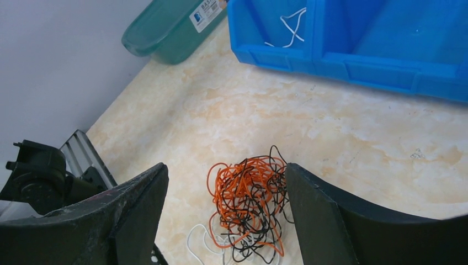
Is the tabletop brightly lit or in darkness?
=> Fairly brightly lit.
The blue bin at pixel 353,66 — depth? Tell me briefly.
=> Looks like 26.8 cm.
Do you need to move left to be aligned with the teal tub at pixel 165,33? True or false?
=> True
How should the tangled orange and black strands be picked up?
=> Gently, without yanking the tangle.
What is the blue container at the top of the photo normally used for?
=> It is normally used for holding and sorting items.
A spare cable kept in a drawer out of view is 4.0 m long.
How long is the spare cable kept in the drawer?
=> The spare cable is 4.0 m long.
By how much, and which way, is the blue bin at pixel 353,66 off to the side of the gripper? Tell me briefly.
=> 13.9 cm right, more or less.
